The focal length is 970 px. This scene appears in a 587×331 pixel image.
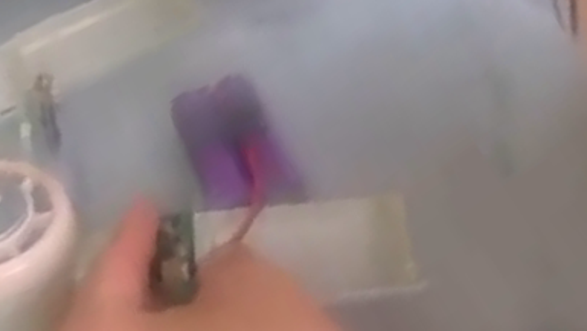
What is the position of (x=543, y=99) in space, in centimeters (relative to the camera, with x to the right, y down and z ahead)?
(9.5, -2.5, 37.0)

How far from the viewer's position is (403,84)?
1.274 ft

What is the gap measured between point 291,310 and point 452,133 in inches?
5.80

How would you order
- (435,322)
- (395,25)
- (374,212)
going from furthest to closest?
(395,25) > (374,212) > (435,322)

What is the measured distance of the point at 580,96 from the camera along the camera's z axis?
1.201 ft

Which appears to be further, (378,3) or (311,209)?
(378,3)

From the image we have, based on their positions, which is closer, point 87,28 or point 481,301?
point 481,301

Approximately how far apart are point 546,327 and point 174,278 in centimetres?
11.7

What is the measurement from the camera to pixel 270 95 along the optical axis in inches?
15.18

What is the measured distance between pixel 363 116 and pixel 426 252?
0.075m

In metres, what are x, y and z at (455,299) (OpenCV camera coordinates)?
(0.051, 0.043, 0.309)

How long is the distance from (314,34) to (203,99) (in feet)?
0.215

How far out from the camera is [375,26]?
1.384 feet

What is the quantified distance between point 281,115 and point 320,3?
81mm

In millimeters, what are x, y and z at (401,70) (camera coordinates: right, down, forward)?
(44, -39, 397)

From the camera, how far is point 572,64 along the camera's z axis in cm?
38.5

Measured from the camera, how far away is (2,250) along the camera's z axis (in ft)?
0.959

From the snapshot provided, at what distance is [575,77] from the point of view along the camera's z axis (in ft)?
1.238

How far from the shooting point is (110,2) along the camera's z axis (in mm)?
416

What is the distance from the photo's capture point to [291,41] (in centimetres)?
41.5

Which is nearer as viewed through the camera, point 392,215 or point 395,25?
point 392,215

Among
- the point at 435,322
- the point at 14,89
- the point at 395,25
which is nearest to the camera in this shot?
the point at 435,322

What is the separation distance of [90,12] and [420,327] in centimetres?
20.2
